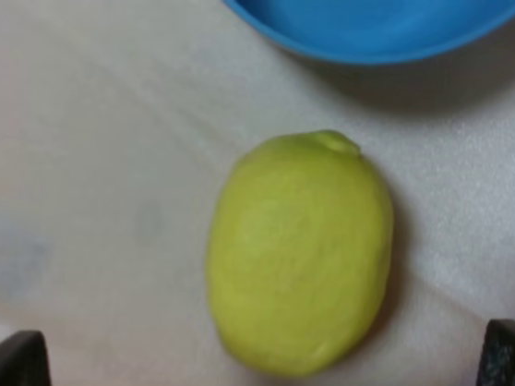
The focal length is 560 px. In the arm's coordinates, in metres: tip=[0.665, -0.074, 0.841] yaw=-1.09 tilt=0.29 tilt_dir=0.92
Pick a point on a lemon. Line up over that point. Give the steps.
Lemon: pixel (299, 251)
Where the gripper would land: (268, 310)
Gap right in the picture ≈ 0.008 m
Gap up in the picture ≈ 0.017 m
Picture right, in the arm's axes = (cos(yaw), sin(yaw)) = (cos(-1.09), sin(-1.09)) = (0.462, -0.887)
Picture up, in the arm's axes = (-sin(yaw), cos(yaw)) = (0.887, 0.462)
Move = gap right × picture right + gap up × picture up = 0.008 × (0.462, -0.887) + 0.017 × (0.887, 0.462) = (0.019, 0.001) m
New position = tip + move = (0.665, -0.074) + (0.019, 0.001) = (0.684, -0.073) m
Distance to move = √(0.019² + 0.001²) = 0.019 m
Lined up already (within 0.02 m)? 0.019 < 0.02, so yes
